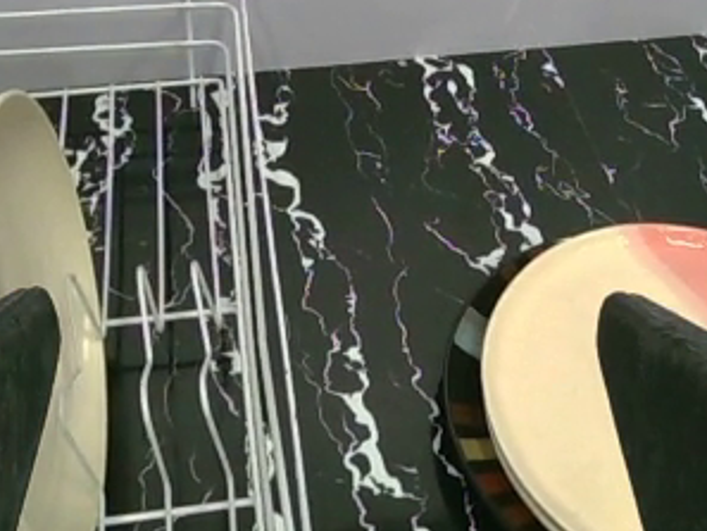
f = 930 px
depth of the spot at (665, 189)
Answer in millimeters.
About 610 millimeters.
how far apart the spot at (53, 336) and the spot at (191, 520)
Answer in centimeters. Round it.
About 33 centimeters.
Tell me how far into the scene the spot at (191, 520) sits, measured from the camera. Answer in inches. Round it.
About 18 inches.
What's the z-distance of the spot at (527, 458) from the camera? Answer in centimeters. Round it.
About 44 centimeters.
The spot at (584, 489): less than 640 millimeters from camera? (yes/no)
Yes.
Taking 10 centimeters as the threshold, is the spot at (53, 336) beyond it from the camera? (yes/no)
Yes.
